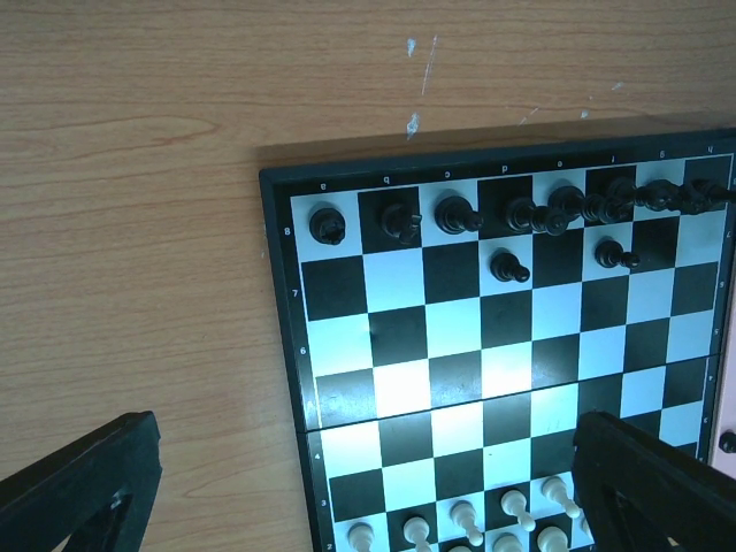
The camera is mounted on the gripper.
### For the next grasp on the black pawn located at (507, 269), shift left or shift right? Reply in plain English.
Right, no doubt.

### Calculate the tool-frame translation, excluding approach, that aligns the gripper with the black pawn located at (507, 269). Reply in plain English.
It's 7.5 cm to the right and 2.5 cm down in the gripper's frame.

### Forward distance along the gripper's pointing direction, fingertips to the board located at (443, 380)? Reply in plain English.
13.7 cm.

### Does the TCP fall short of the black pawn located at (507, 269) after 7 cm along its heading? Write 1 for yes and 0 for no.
1

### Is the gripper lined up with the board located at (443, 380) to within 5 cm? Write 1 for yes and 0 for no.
0

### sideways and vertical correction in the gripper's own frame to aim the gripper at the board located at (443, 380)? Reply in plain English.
The in-plane displacement from the gripper axis to the board located at (443, 380) amounts to 4.4 cm to the right and 8.9 cm down.

